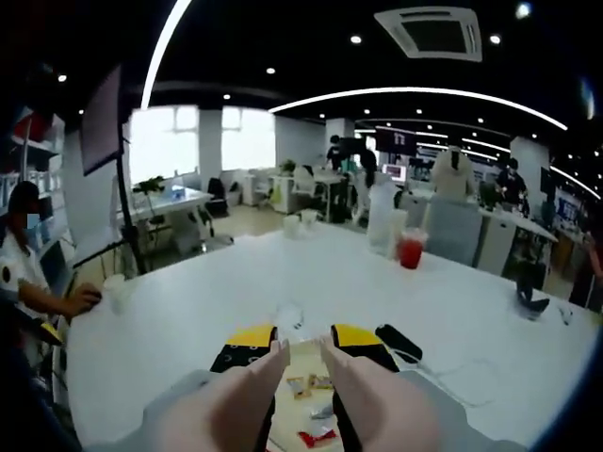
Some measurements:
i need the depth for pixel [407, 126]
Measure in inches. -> 204.5
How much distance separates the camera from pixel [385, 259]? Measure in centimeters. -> 67.9
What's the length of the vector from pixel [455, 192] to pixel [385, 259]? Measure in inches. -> 64.1
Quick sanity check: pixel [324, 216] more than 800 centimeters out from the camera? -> No.
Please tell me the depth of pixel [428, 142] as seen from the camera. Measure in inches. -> 203.2
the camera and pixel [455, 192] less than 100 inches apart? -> Yes.
